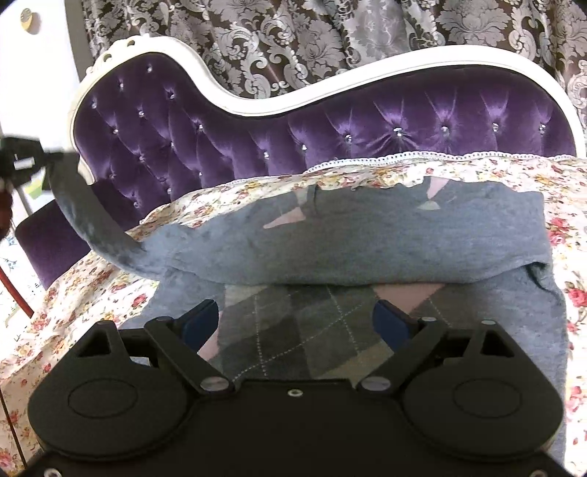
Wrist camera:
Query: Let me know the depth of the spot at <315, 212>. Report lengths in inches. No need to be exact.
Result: Approximately 13 inches.
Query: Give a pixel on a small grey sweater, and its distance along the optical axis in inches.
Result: <385, 246>, 9 inches
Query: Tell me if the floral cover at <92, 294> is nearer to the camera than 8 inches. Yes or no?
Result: No.
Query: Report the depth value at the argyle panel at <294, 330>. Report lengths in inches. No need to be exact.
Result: Approximately 7 inches.
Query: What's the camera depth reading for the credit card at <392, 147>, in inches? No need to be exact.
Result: No credit card in this image.
